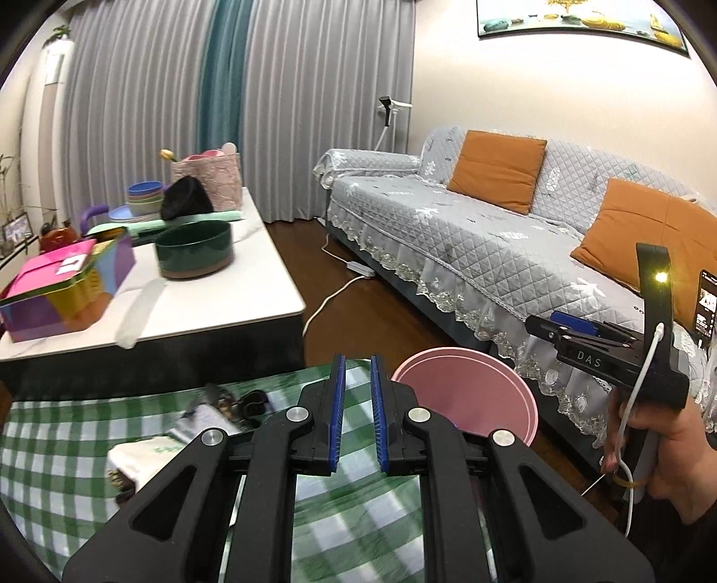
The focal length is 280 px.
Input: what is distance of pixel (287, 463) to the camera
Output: 0.061 metres.
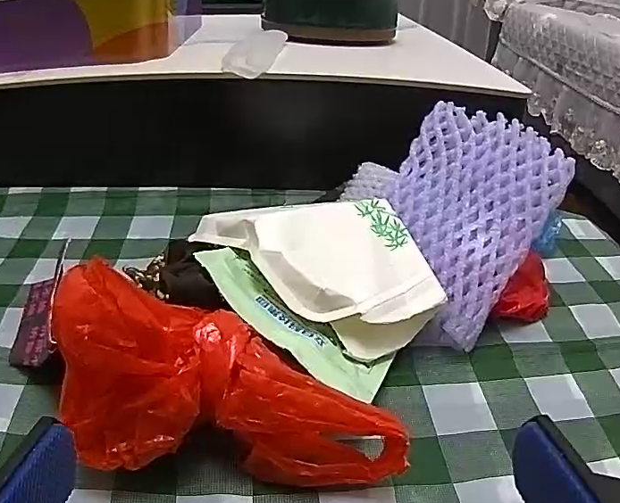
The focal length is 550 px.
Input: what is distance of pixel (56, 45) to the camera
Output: 0.397 metres.
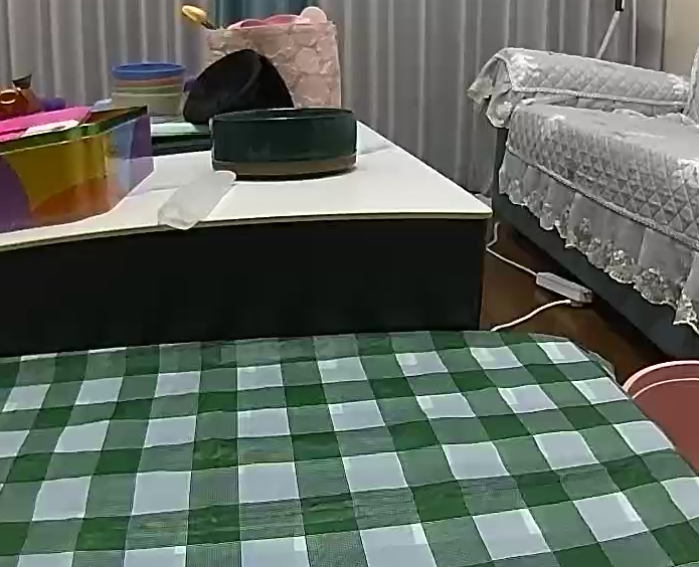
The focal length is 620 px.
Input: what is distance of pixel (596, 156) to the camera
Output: 1.263 metres.
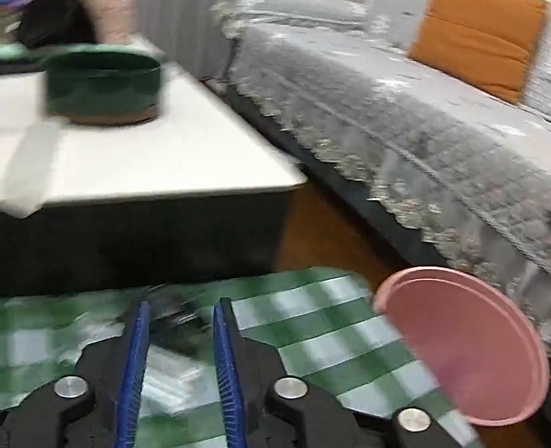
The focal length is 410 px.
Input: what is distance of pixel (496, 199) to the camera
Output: 0.705 metres.
